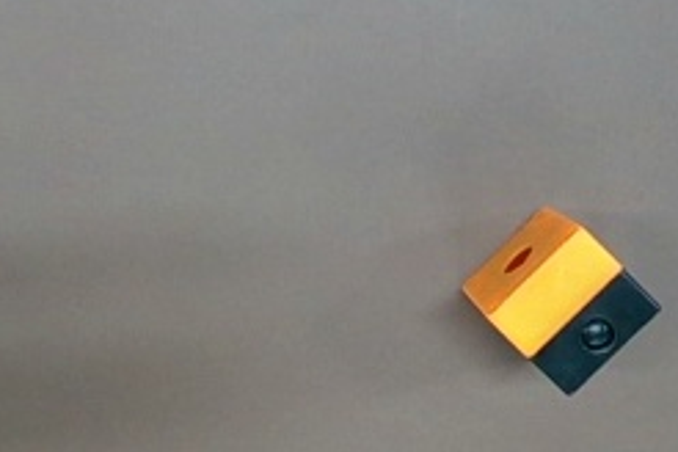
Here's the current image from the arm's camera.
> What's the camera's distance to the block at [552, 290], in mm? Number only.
574
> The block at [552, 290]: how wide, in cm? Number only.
9
